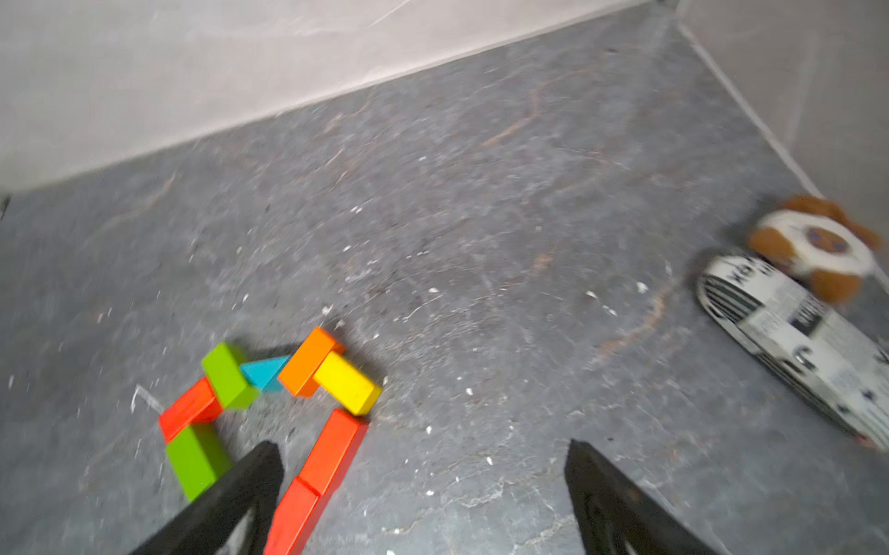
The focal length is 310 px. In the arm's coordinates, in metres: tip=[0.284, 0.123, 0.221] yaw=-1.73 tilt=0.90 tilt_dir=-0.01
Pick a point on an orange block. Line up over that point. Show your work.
Orange block: at (297, 373)
Where the gripper would land: (473, 438)
Offset right in the image ≈ -0.168 m
Offset up in the image ≈ 0.052 m
Image right, in the arm's axes = (cos(yaw), sin(yaw)) = (cos(-1.73), sin(-1.73)) = (-0.159, -0.987)
Image up, in the arm's axes = (-sin(yaw), cos(yaw)) = (0.987, -0.159)
Move = offset right × image right + offset up × image up = -0.168 × (-0.159, -0.987) + 0.052 × (0.987, -0.159) = (0.078, 0.158) m
Goal = tip + move = (0.284, 0.123) + (0.078, 0.158) = (0.362, 0.281) m
Length of the move = √(0.078² + 0.158²) = 0.176 m
Lined up to begin with (within 0.02 m)? 0.176 ≥ 0.02, so no
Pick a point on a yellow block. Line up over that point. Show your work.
Yellow block: at (341, 378)
Where the gripper would land: (473, 438)
Offset right in the image ≈ -0.123 m
Offset up in the image ≈ 0.047 m
Image right, in the arm's axes = (cos(yaw), sin(yaw)) = (cos(-1.73), sin(-1.73)) = (-0.159, -0.987)
Image up, in the arm's axes = (-sin(yaw), cos(yaw)) = (0.987, -0.159)
Move = offset right × image right + offset up × image up = -0.123 × (-0.159, -0.987) + 0.047 × (0.987, -0.159) = (0.066, 0.114) m
Goal = tip + move = (0.284, 0.123) + (0.066, 0.114) = (0.350, 0.237) m
Length of the move = √(0.066² + 0.114²) = 0.132 m
Lined up to begin with (within 0.02 m)? 0.132 ≥ 0.02, so no
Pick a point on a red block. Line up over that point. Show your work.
Red block: at (334, 449)
Where the gripper would land: (473, 438)
Offset right in the image ≈ -0.121 m
Offset up in the image ≈ -0.010 m
Image right, in the arm's axes = (cos(yaw), sin(yaw)) = (cos(-1.73), sin(-1.73)) = (-0.159, -0.987)
Image up, in the arm's axes = (-sin(yaw), cos(yaw)) = (0.987, -0.159)
Move = offset right × image right + offset up × image up = -0.121 × (-0.159, -0.987) + (-0.010) × (0.987, -0.159) = (0.009, 0.121) m
Goal = tip + move = (0.284, 0.123) + (0.009, 0.121) = (0.293, 0.244) m
Length of the move = √(0.009² + 0.121²) = 0.121 m
Lined up to begin with (within 0.02 m)? 0.121 ≥ 0.02, so no
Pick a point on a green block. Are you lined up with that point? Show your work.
Green block: at (199, 457)
Where the gripper would land: (473, 438)
Offset right in the image ≈ -0.257 m
Offset up in the image ≈ -0.019 m
Image right, in the arm's axes = (cos(yaw), sin(yaw)) = (cos(-1.73), sin(-1.73)) = (-0.159, -0.987)
Image up, in the arm's axes = (-sin(yaw), cos(yaw)) = (0.987, -0.159)
Move = offset right × image right + offset up × image up = -0.257 × (-0.159, -0.987) + (-0.019) × (0.987, -0.159) = (0.022, 0.257) m
Goal = tip + move = (0.284, 0.123) + (0.022, 0.257) = (0.306, 0.380) m
Length of the move = √(0.022² + 0.257²) = 0.258 m
Lined up (within 0.02 m)? 0.258 ≥ 0.02, so no
